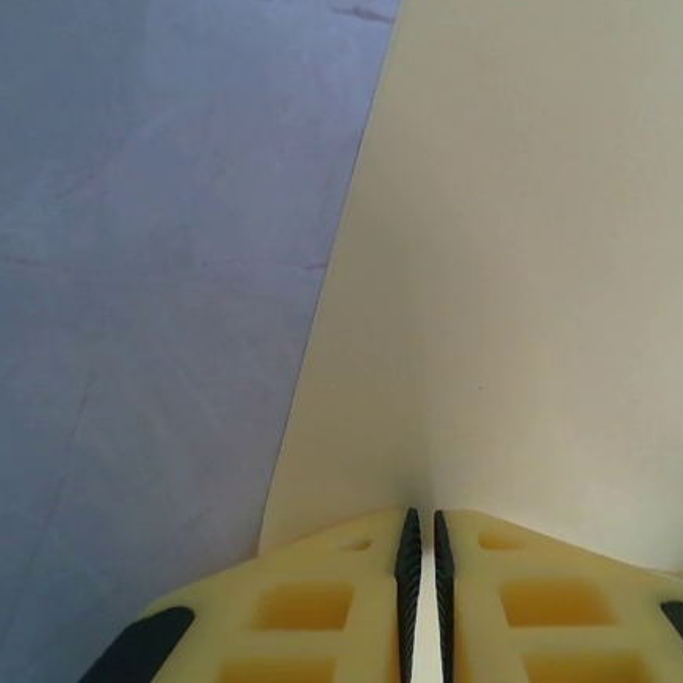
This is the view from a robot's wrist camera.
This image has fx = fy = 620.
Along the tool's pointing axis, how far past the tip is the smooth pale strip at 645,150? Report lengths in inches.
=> 1.1 in.
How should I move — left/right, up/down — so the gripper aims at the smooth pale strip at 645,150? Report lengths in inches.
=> 1.4 in right; 2.1 in up.
